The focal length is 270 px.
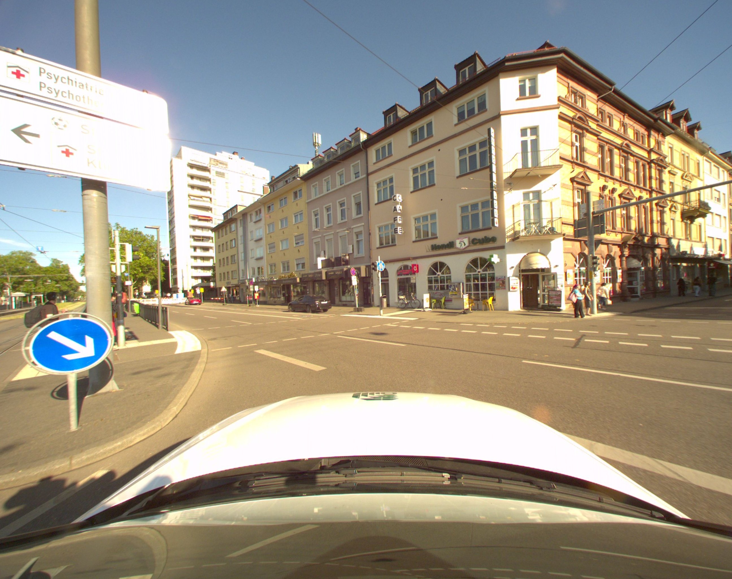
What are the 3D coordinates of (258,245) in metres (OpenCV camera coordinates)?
(-16.68, -6.23, 40.50)

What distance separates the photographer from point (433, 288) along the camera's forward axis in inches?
799

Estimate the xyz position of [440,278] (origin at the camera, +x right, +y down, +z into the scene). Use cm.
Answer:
(509, -72, 2003)

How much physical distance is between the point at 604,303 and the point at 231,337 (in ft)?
63.4

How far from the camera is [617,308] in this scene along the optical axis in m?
15.4

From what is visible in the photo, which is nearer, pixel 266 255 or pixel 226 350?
pixel 226 350

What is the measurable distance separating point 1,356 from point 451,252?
19976mm

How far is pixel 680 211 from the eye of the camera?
26.2 metres

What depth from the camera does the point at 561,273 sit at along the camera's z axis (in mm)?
15848

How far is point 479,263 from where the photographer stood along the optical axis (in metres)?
17.9

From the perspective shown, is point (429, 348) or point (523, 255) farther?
point (523, 255)

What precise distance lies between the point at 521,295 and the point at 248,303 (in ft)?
107

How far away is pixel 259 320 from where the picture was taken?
1529cm

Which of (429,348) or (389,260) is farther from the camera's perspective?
(389,260)

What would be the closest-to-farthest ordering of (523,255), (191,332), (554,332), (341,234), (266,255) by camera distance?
(554,332), (191,332), (523,255), (341,234), (266,255)

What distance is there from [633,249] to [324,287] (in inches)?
1090

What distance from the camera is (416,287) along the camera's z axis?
2123cm

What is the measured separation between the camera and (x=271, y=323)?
1359cm

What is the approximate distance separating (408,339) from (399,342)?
2.09 ft

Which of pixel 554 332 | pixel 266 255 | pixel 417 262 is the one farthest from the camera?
pixel 266 255

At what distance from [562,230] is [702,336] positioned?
1008 centimetres

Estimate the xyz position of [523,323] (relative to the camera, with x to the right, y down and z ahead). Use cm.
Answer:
(617, 140, 1109)

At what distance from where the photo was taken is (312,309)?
2191 centimetres
